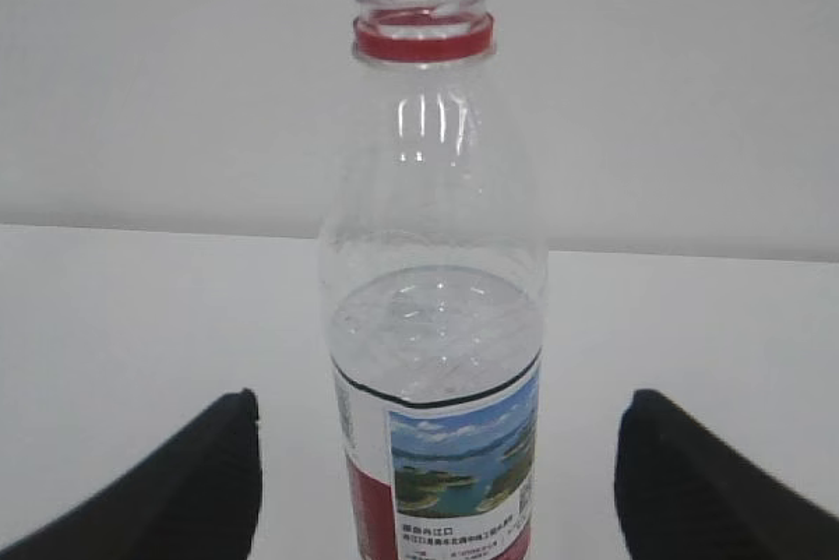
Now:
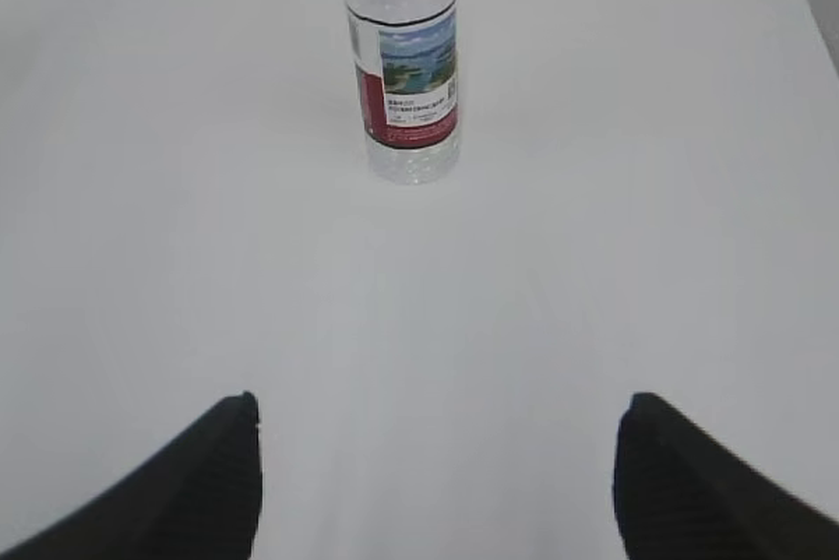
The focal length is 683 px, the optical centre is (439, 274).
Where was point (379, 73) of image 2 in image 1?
[386, 479]
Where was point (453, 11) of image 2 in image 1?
[534, 372]
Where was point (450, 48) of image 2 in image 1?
[527, 431]
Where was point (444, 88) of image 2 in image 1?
[513, 500]
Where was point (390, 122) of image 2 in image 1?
[405, 558]
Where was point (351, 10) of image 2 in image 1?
[340, 371]
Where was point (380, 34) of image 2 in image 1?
[393, 417]
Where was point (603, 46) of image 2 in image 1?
[729, 375]
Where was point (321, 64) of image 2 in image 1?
[307, 398]
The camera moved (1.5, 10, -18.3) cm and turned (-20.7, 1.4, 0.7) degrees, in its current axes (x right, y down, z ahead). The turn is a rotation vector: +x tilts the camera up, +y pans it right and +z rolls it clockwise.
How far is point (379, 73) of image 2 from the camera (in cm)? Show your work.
In image 1: (386, 479)
Lens distortion: small
Corrected for the turn = (386, 479) rotated by (20.7, -1.4, -0.7) degrees = (372, 227)
Shift in y = 227 − 73 = 154 px
Pixels from centre = 227 − 274 = -47 px
Depth = (focal length × move down − pixels from centre × move ahead) / shift = (683 × 10 − (-47) × (-18.3)) / 154 = (6830 − 860.1) / 154 = 5969.9 / 154 = 38.8 cm
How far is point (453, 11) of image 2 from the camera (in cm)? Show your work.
In image 1: (534, 372)
Lens distortion: small
Corrected for the turn = (534, 372) rotated by (20.7, -1.4, -0.7) degrees = (518, 121)
Shift in y = 121 − 11 = 110 px
Pixels from centre = 121 − 274 = -153 px
Depth = (focal length × move down − pixels from centre × move ahead) / shift = (683 × 10 − (-153) × (-18.3)) / 110 = (6830 − 2799.9) / 110 = 4030.1 / 110 = 36.6 cm
